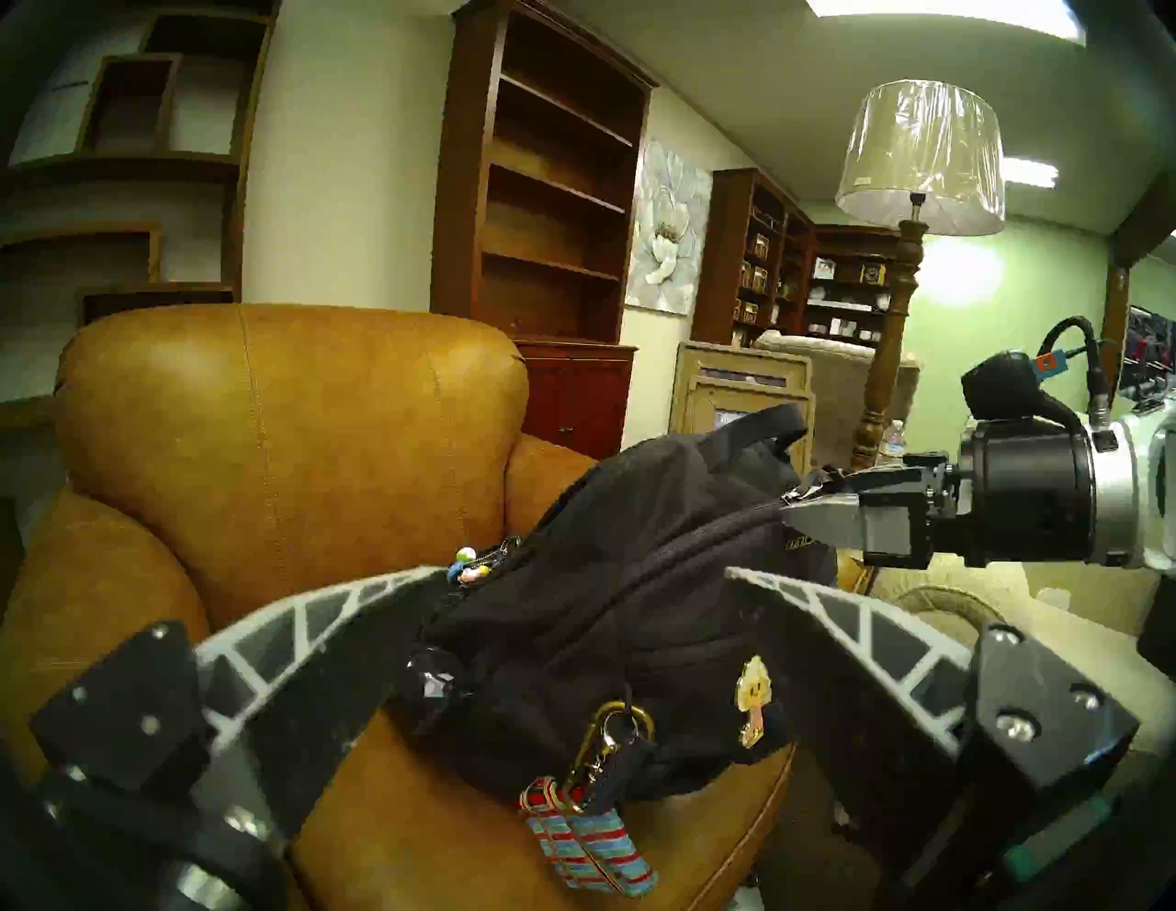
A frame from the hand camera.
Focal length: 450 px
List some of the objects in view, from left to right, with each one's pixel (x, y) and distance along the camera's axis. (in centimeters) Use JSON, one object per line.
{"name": "brown leather armchair", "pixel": [223, 463], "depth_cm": 53.0}
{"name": "wooden bookshelf", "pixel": [544, 122], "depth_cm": 180.4}
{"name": "white flower painting", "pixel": [673, 195], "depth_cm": 273.2}
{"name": "wooden picture frame", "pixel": [710, 402], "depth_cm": 98.6}
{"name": "wooden bookshelf", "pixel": [752, 221], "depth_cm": 318.0}
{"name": "wooden picture frame", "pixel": [791, 372], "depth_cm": 119.7}
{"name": "wooden bookshelf", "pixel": [793, 289], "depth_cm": 403.8}
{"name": "wooden bookshelf", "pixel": [844, 297], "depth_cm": 396.9}
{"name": "clear plastic bottle", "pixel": [891, 449], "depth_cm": 109.1}
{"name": "floor lamp", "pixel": [922, 157], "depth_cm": 69.9}

